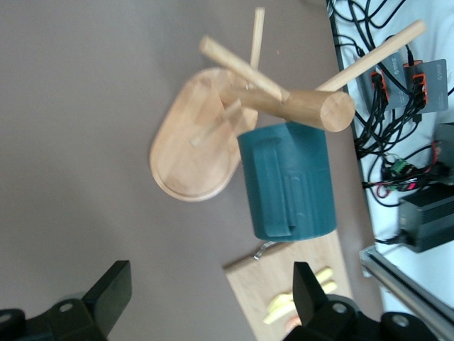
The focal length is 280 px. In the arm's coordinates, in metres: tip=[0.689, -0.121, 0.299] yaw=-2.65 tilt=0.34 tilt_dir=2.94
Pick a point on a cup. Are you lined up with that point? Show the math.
Cup: at (287, 181)
Where the gripper would land: (173, 160)
Error right in the picture ≈ 0.073 m
Error up in the picture ≈ 0.037 m (measured in the arm's xy plane; from this camera angle, the point appears below the landing spot)
Picture right, in the arm's axes = (cos(yaw), sin(yaw)) = (cos(-2.65), sin(-2.65)) = (-0.882, -0.472)
Picture up, in the arm's axes = (-sin(yaw), cos(yaw)) = (0.472, -0.882)
Move = error right · picture right + error up · picture up = 0.073 · (-0.882, -0.472) + 0.037 · (0.472, -0.882) = (-0.047, -0.067) m
New position = tip + move = (0.689, -0.121) + (-0.047, -0.067) = (0.642, -0.188) m
Distance to move = √((-0.047)² + (-0.067)²) = 0.082 m
Lined up (within 0.02 m)? 0.082 ≥ 0.02, so no
